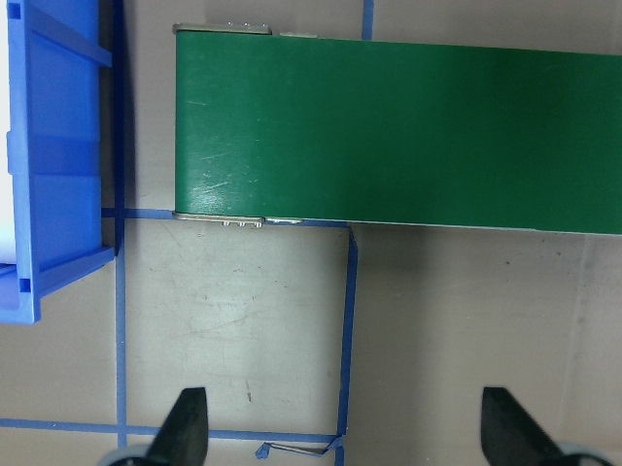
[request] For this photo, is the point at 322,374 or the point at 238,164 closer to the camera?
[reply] The point at 238,164.
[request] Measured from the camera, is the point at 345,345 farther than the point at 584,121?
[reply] Yes.
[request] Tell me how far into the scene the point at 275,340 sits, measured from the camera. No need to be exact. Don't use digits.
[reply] Forty-eight centimetres.
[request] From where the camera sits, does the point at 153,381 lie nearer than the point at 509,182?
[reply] No.
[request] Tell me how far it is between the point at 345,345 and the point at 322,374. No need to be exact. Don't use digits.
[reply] Four centimetres.
